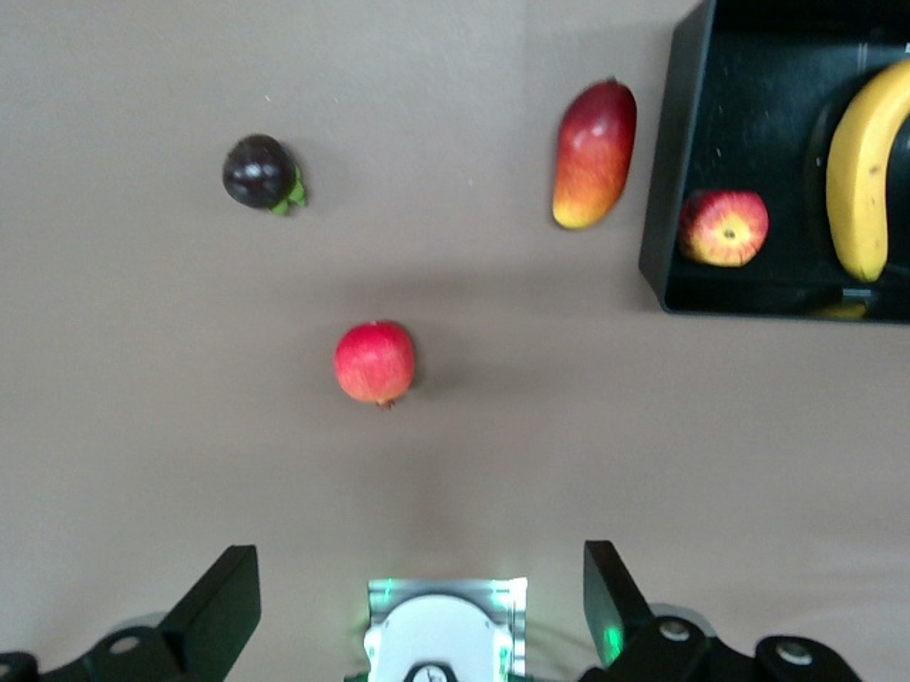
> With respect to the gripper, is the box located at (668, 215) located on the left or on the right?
Going by the photo, right.
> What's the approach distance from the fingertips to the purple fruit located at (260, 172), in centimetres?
It's 31 cm.
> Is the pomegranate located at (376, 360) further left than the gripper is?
yes
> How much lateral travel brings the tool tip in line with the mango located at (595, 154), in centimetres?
Close to 12 cm right.
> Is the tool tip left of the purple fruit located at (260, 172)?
no
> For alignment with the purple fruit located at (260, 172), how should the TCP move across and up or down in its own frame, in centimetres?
It's 15 cm left and 18 cm up.
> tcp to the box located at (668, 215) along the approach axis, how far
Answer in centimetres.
28 cm forward.
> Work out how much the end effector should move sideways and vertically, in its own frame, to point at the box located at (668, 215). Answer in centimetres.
The gripper should go 18 cm right and 14 cm up.
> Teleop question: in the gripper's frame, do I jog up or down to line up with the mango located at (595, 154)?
Move up.
